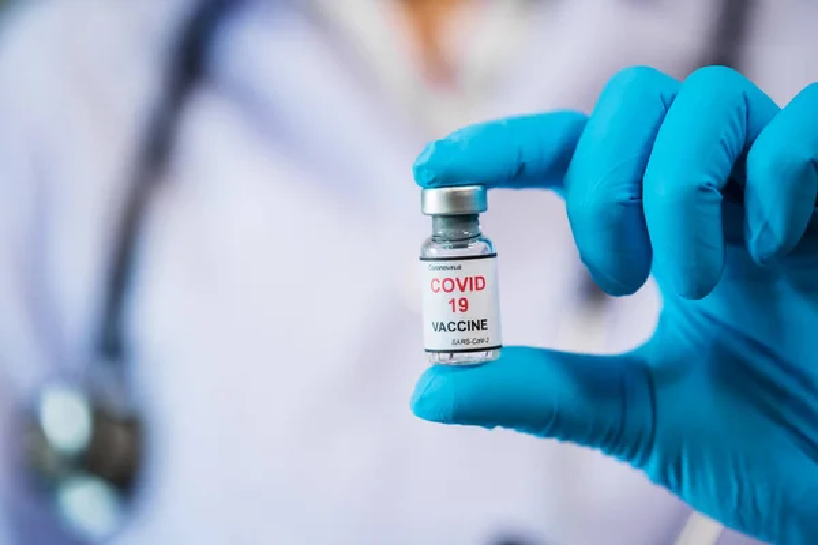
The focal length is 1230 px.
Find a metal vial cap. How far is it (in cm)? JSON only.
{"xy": [454, 200], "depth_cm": 25.4}
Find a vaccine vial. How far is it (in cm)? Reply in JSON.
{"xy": [458, 279], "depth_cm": 25.3}
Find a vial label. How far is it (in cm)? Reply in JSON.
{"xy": [461, 304], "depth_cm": 25.3}
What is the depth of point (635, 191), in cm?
25.9
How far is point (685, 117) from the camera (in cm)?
25.7
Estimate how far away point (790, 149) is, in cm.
24.3
